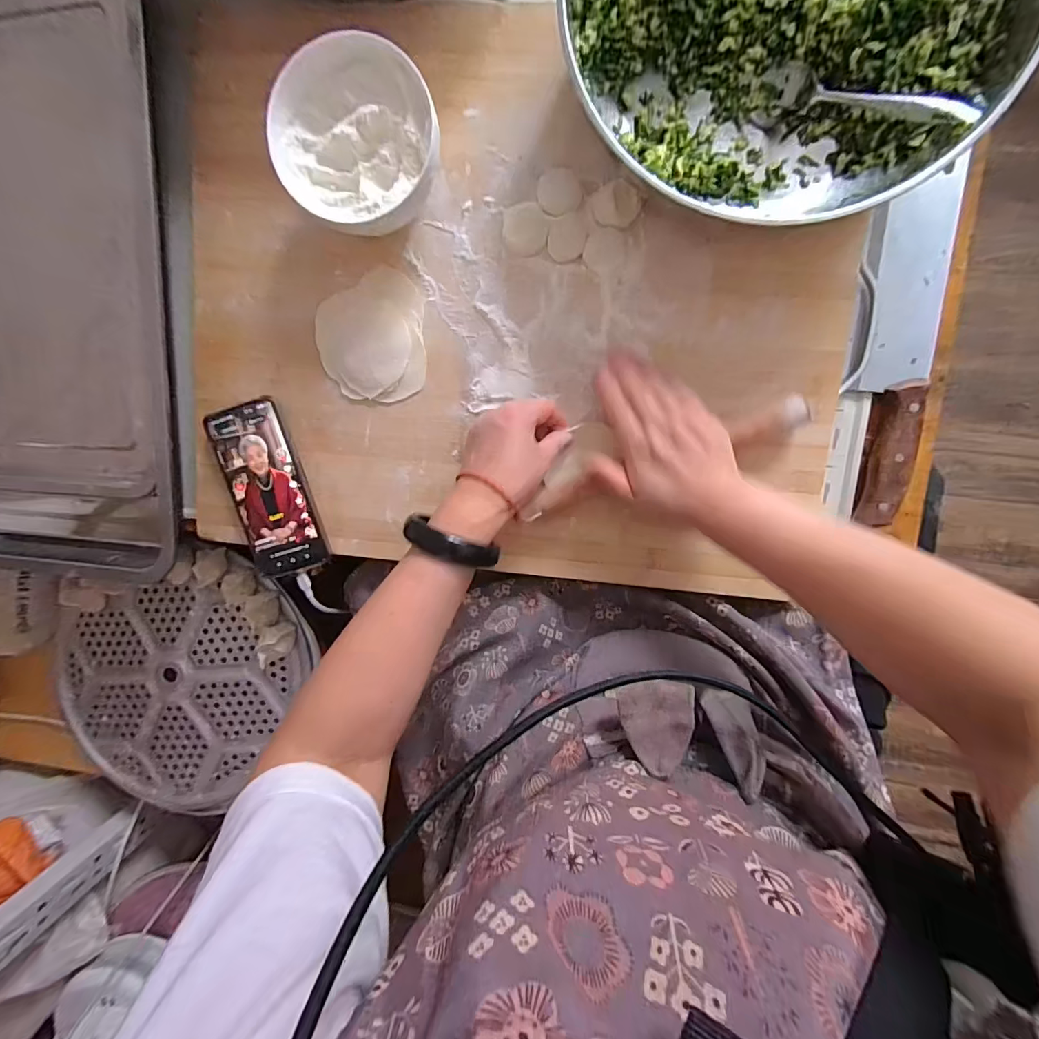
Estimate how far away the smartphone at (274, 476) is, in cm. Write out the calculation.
Edges: (235, 405), (299, 573)
True size across the view ≈ 17.3 cm
Size in pixels = √((299 - 235)² + (573 - 405)²) = 180 px
Focal length ≈ 460 px
Depth = focal length · true size / size in pixels = 460 · 17.3 / 180 = 44.2 cm
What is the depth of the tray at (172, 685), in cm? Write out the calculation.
Edges: (57, 660), (319, 660)
True size across the view ≈ 31.6 cm
Size in pixels = 319 - 57 = 262 px
Depth = focal length · true size / size in pixels = 460 · 31.6 / 262 = 55.5 cm
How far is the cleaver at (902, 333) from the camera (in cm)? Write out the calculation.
Edges: (954, 162), (878, 529)
True size across the view ≈ 31.9 cm
Size in pixels = √((954 - 878)² + (529 - 162)²) = 375 px
Depth = focal length · true size / size in pixels = 460 · 31.9 / 375 = 39.1 cm
